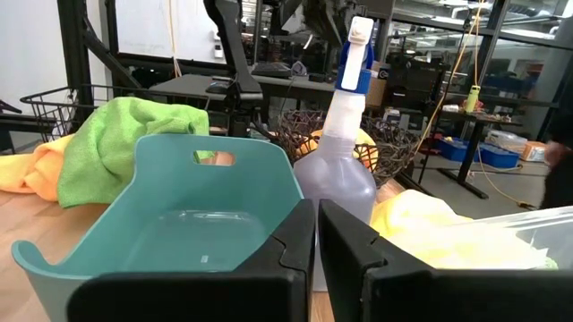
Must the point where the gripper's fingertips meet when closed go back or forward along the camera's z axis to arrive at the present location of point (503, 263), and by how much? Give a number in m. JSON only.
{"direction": "forward", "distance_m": 0.104}

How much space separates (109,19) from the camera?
116.24 inches

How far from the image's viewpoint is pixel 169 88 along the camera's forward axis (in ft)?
3.705

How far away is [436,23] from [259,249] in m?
3.936

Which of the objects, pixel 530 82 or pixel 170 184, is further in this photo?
pixel 530 82

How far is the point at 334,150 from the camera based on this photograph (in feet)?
1.016

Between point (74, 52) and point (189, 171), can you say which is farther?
point (74, 52)

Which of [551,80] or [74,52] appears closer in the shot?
[74,52]

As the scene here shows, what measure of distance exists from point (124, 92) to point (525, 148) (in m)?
5.159

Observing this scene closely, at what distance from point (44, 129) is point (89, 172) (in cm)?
40.1

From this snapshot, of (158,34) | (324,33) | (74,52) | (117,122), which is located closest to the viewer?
(117,122)

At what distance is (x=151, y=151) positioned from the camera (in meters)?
0.371

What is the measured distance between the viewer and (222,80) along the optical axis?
1461 millimetres

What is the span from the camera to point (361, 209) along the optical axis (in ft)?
0.964

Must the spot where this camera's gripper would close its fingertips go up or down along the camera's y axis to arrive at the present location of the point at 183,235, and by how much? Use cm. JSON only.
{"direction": "down", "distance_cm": 7.6}

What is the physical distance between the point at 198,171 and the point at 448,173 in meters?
3.571

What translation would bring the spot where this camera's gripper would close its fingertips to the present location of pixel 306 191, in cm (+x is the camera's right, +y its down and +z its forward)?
(0.4, 1.1, 18.7)

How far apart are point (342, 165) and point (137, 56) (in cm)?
357.7

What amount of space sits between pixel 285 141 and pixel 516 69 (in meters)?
4.660

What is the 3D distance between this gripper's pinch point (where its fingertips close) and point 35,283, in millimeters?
142

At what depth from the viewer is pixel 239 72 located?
705mm

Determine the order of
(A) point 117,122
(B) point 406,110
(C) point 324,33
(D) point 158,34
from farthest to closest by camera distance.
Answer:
(D) point 158,34
(B) point 406,110
(C) point 324,33
(A) point 117,122

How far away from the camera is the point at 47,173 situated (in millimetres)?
395

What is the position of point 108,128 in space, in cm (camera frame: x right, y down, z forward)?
(-24.8, -4.6, 39.0)

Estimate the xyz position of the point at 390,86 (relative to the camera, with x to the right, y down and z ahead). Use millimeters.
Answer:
(842, -651, 2472)

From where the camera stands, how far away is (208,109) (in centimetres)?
108.5

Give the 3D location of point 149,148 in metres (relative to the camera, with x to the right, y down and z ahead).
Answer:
(-0.183, -0.017, 0.370)
